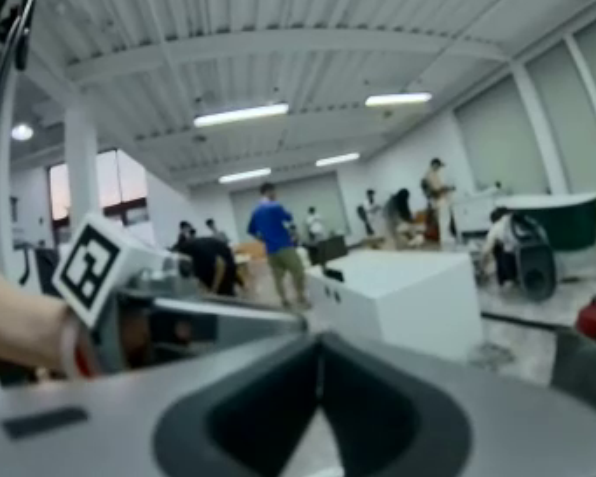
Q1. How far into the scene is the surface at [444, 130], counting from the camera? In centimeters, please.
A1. 467.2cm

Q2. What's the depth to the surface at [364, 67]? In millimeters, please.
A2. 3047mm

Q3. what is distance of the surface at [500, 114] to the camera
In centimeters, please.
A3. 345.4cm

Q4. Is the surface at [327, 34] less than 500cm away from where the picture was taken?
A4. Yes

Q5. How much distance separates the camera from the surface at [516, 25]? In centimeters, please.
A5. 213.0cm

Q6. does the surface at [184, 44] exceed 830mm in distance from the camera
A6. Yes

